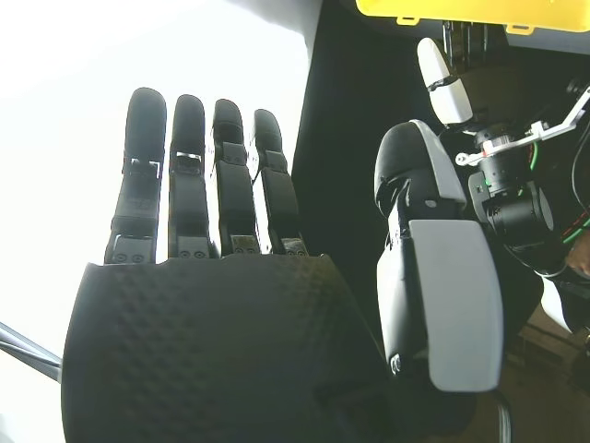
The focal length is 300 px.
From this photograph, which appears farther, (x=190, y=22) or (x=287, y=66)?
(x=287, y=66)

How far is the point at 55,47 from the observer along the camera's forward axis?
29.1 centimetres

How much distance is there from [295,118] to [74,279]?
45.8cm

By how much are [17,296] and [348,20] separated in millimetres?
768

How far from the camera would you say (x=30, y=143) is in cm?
29.8

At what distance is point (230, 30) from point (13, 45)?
0.275 meters

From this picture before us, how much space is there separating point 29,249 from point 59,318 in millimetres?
95

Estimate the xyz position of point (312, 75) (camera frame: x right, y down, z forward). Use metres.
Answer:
(0.033, -0.331, 0.590)

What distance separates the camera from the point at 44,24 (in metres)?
0.278

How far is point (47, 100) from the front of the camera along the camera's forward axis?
0.978ft

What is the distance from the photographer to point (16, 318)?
0.323m

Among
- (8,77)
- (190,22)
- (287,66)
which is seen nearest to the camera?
(8,77)

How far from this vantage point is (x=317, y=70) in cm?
59.7

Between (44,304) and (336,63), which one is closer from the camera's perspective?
(44,304)

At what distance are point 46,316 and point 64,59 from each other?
0.297 m

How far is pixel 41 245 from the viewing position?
1.070 ft

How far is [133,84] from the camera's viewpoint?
35.6 cm

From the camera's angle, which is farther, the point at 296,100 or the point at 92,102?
the point at 296,100

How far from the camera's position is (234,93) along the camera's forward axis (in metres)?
0.467

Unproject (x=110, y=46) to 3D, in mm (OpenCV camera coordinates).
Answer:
(-218, -223, 327)

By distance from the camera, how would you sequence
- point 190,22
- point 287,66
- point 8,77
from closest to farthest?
point 8,77, point 190,22, point 287,66

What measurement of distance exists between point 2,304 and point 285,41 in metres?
0.566

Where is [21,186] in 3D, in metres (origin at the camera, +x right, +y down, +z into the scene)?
(-0.299, -0.055, 0.302)
